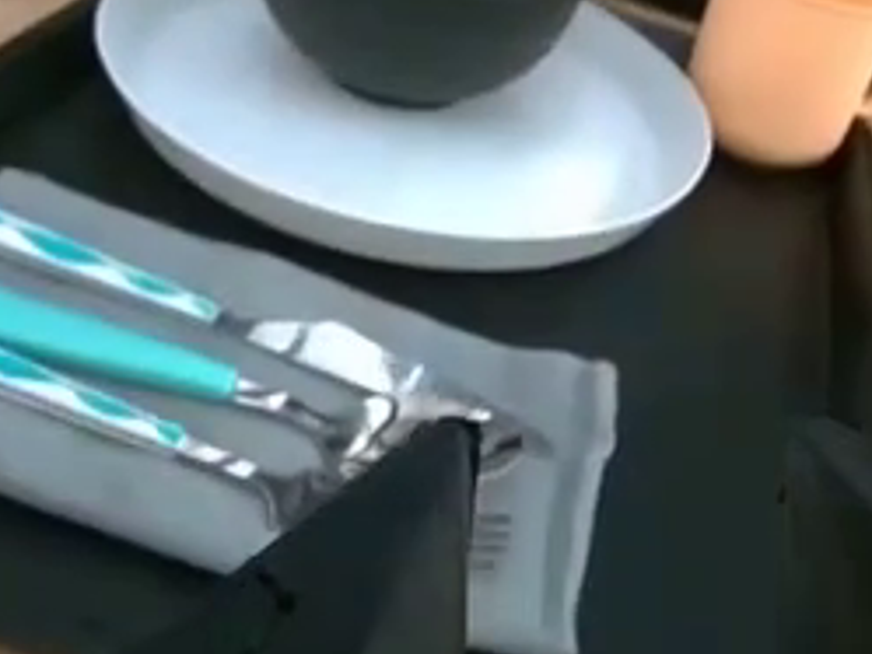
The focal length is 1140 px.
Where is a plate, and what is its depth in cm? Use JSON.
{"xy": [506, 183], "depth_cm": 45.2}
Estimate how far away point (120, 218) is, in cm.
36.6
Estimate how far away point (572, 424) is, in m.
0.349
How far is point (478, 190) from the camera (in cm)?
44.2
